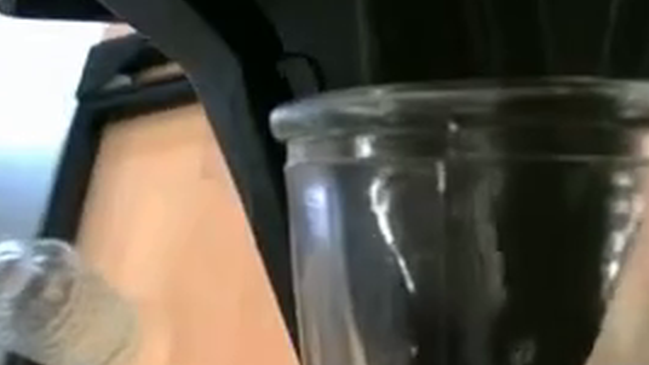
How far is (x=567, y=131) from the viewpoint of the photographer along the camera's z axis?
0.055 meters

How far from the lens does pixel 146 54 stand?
0.693 m

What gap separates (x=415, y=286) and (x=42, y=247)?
46.8cm

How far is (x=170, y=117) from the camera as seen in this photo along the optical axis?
2.162ft

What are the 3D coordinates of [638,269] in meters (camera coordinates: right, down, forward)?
(0.024, 0.007, 0.057)

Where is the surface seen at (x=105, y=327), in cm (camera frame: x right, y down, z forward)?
(-13.9, 9.4, 51.2)

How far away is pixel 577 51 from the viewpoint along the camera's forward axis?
67 millimetres

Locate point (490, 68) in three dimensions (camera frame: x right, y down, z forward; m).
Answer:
(0.014, -0.010, 0.068)

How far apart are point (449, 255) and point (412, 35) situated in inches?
0.82

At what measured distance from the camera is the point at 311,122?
6.5 cm

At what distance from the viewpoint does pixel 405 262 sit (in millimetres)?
61

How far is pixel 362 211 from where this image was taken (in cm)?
6.3

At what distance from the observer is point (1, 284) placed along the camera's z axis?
473 mm

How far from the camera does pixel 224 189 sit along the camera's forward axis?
58.7cm

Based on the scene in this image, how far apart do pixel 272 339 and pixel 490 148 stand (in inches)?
17.66

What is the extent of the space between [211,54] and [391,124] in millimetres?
40

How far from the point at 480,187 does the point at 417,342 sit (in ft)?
0.045

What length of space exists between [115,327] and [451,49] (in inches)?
19.19
